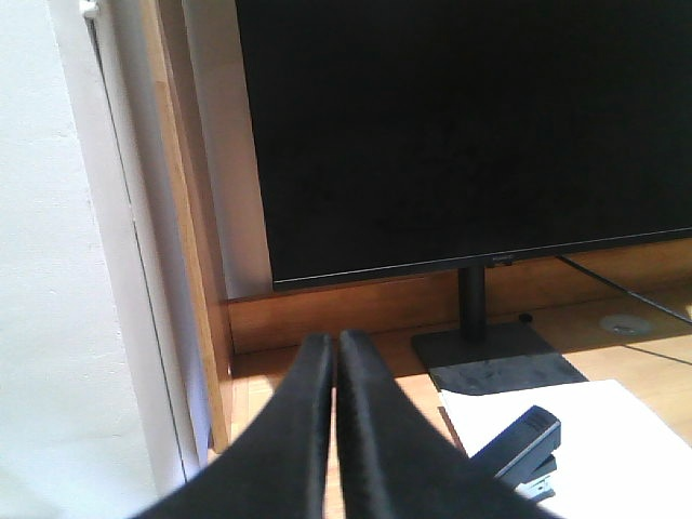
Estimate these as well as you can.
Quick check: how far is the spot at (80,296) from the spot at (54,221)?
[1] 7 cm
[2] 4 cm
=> 1
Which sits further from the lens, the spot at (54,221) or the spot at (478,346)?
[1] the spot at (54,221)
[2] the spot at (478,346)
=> 2
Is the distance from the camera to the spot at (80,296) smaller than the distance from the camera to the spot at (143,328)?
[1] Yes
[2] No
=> 1
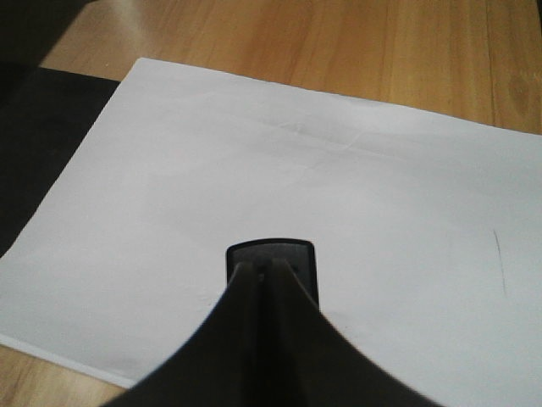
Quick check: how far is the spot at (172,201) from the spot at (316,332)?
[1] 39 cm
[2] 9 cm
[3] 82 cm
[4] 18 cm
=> 4
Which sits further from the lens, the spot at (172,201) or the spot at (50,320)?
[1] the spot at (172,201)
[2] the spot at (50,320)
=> 1
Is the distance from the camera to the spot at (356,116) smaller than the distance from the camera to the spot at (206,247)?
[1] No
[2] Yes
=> 1
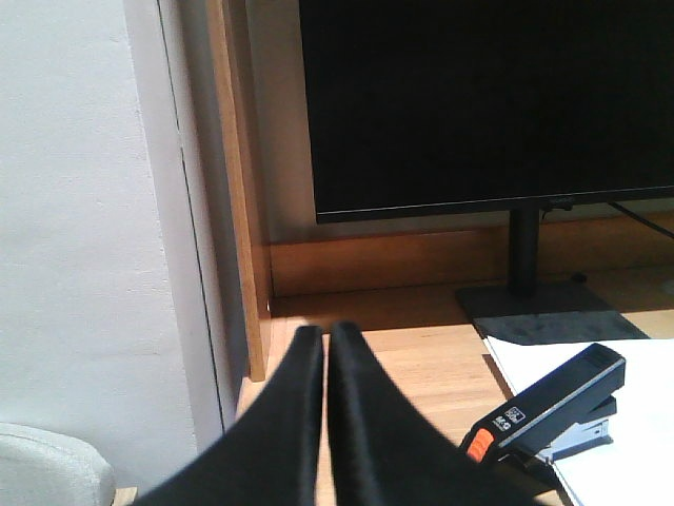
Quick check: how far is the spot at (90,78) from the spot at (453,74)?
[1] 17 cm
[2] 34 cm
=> 2
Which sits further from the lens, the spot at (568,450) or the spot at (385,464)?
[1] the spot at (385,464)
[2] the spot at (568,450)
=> 2
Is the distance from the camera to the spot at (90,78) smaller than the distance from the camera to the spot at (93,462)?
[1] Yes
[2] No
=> 1
